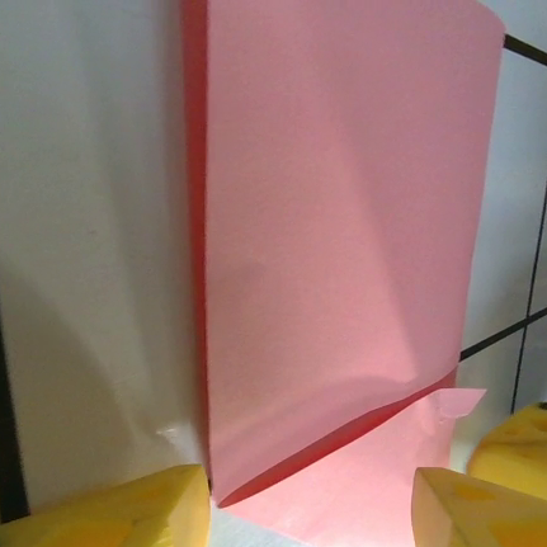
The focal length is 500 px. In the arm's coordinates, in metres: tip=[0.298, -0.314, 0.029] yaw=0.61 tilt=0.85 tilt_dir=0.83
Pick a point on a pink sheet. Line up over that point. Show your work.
Pink sheet: at (342, 113)
Where the gripper would land: (242, 452)
Gap right in the image ≈ 0.030 m
Gap up in the image ≈ 0.068 m
Image right, in the arm's axes = (cos(yaw), sin(yaw)) = (cos(0.61), sin(0.61)) = (0.820, 0.573)
Image up, in the arm's axes = (-sin(yaw), cos(yaw)) = (-0.573, 0.820)
Move = gap right × image right + gap up × image up = 0.030 × (0.820, 0.573) + 0.068 × (-0.573, 0.820) = (-0.014, 0.073) m
Target = tip + move = (0.298, -0.314) + (-0.014, 0.073) = (0.284, -0.241) m
Distance to move = √((-0.014)² + 0.073²) = 0.074 m
Lined up already (within 0.02 m)? 0.074 ≥ 0.02, so no
